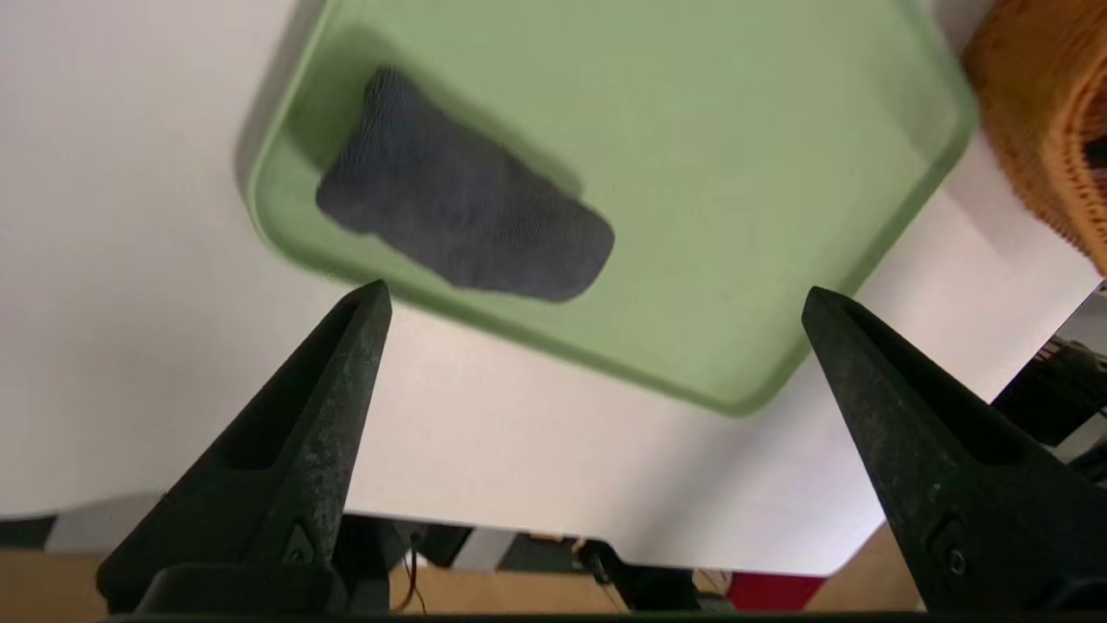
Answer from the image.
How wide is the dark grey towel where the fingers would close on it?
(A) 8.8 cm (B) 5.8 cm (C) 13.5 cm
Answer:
B
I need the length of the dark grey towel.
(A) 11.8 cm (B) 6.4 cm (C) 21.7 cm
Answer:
A
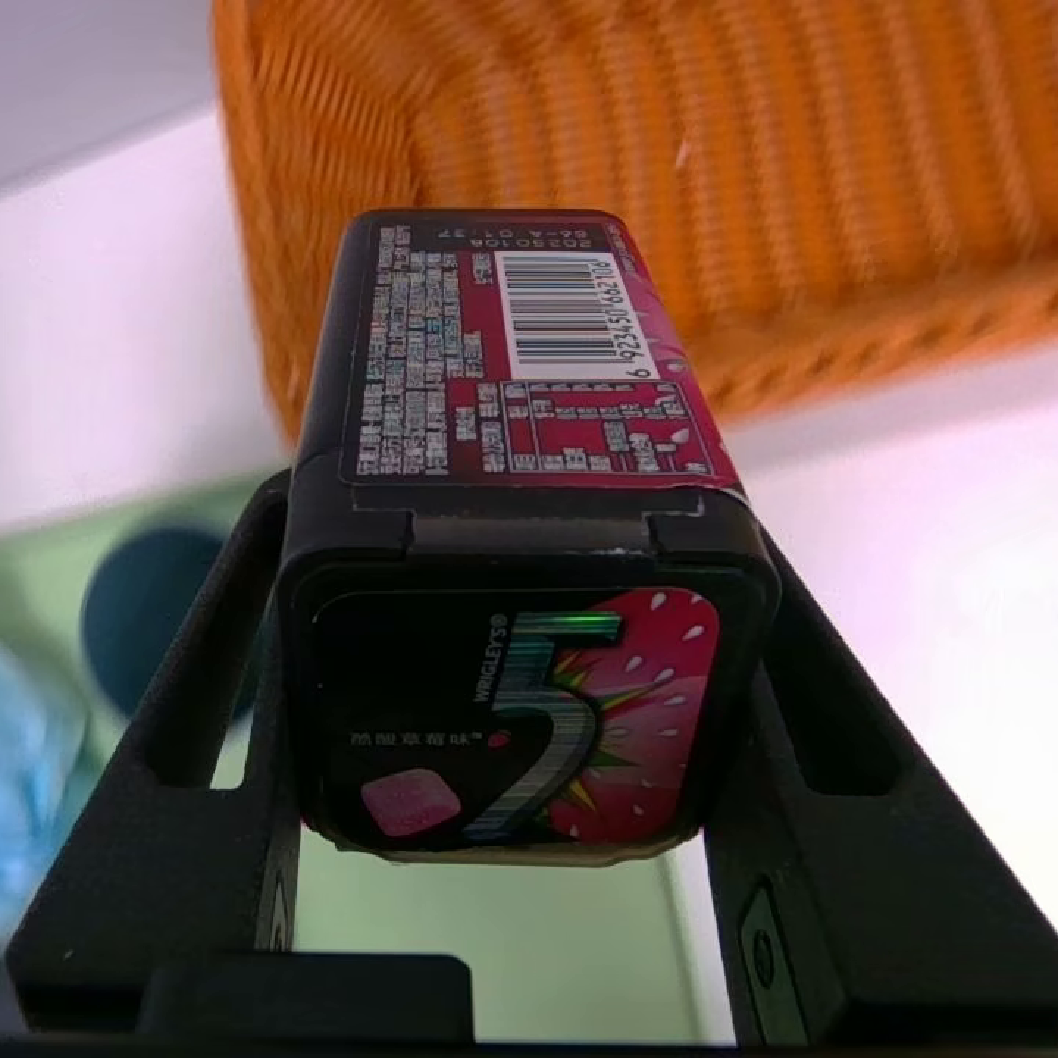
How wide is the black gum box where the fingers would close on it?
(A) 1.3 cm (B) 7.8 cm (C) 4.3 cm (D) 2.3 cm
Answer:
C
